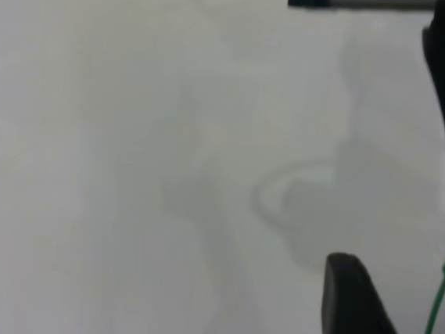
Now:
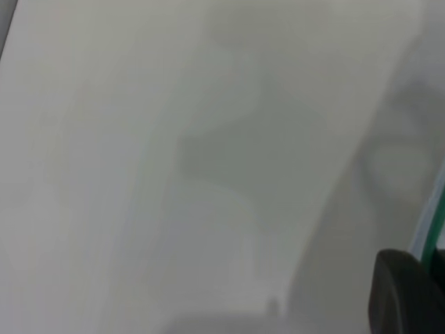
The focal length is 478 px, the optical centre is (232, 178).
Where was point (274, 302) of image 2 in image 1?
out of view
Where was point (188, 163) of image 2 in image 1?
out of view
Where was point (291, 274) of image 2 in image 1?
out of view
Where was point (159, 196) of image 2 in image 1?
out of view
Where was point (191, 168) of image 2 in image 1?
out of view
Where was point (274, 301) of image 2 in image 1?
out of view
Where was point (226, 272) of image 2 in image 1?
out of view
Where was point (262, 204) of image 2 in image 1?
out of view
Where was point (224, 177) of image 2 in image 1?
out of view
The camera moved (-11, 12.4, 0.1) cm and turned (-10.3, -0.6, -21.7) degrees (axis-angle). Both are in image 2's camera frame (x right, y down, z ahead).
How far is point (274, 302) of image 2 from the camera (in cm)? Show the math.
Match in image 1: out of view, so can't triangulate
Depth ≈ 29.6 cm
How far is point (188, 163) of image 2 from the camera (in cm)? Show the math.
Match in image 1: out of view, so can't triangulate
Depth ≈ 32.8 cm
